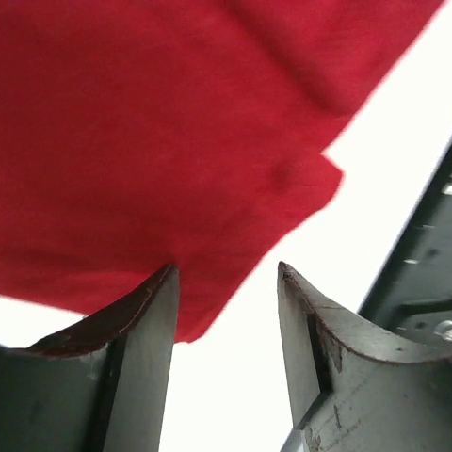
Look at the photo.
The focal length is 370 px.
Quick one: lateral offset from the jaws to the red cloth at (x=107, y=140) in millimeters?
left 38
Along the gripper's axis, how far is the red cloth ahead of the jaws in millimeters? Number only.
14
